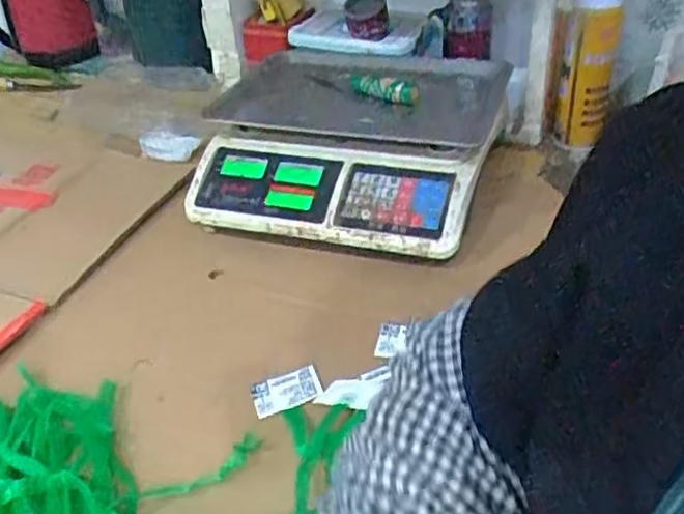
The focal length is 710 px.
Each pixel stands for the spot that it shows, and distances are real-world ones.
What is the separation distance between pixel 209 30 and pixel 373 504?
0.91 meters

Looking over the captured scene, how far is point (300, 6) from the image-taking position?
46.03 inches

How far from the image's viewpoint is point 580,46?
934 mm

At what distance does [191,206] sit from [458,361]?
0.52 m

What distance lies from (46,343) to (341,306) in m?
0.30

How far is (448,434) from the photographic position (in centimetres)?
35.6

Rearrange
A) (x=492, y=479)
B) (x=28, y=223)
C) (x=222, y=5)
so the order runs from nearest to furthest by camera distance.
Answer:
(x=492, y=479)
(x=28, y=223)
(x=222, y=5)

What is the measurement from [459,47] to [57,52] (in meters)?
0.66

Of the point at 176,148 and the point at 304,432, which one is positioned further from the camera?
the point at 176,148

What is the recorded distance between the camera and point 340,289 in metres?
0.77

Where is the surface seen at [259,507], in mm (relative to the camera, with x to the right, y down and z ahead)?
(-64, 195, 553)

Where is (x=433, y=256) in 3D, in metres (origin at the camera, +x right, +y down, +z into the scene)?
(0.098, -0.001, 0.758)

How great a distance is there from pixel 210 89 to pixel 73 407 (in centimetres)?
60.8

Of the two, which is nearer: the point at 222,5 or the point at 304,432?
the point at 304,432

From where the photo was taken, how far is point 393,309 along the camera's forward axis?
2.568 ft

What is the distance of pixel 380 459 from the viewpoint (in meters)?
0.35

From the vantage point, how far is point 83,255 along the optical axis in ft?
3.42

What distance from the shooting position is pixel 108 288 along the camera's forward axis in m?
0.78

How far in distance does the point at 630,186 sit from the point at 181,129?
74.6cm

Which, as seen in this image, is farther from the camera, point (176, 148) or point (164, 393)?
point (176, 148)

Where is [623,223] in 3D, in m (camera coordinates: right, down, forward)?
(0.141, -0.017, 0.355)

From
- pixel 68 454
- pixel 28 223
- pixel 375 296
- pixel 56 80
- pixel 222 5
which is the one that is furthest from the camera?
pixel 56 80

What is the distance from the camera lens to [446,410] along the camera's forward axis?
1.170ft
